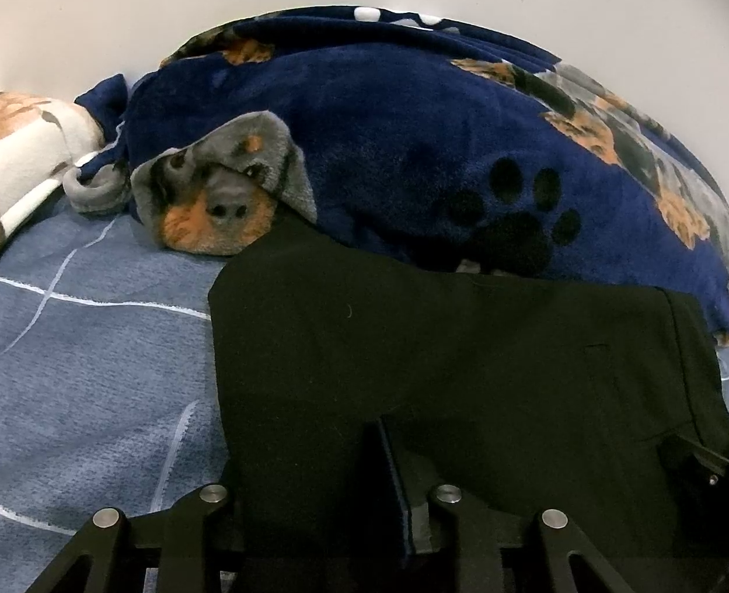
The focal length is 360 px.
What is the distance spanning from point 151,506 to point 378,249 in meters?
0.16

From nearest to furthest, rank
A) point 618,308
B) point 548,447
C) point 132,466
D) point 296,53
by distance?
1. point 132,466
2. point 548,447
3. point 618,308
4. point 296,53

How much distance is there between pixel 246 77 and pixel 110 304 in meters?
0.18

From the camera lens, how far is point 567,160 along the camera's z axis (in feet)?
0.56

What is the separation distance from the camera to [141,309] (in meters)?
0.15

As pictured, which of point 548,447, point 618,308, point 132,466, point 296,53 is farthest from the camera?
point 296,53

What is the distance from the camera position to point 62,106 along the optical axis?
8.06 inches

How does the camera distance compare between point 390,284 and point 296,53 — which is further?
point 296,53

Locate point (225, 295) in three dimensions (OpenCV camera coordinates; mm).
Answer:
(-51, -1, 127)

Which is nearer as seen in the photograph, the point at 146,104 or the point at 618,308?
the point at 618,308

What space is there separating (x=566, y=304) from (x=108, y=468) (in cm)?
21.1

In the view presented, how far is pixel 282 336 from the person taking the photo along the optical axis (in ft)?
0.37

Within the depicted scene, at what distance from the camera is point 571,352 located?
5.99 inches

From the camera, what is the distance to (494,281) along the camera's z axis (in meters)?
0.17

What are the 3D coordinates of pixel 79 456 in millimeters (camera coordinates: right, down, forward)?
(-94, 51, 82)

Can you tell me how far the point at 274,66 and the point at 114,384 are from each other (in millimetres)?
217

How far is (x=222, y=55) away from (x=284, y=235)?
199 mm

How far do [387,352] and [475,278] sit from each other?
7.0 cm

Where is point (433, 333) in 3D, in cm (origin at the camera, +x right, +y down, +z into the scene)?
(2.8, 1.4, 14.1)

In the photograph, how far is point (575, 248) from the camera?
181 mm

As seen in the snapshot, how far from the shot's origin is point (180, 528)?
2.24 inches

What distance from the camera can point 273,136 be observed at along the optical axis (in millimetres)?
157
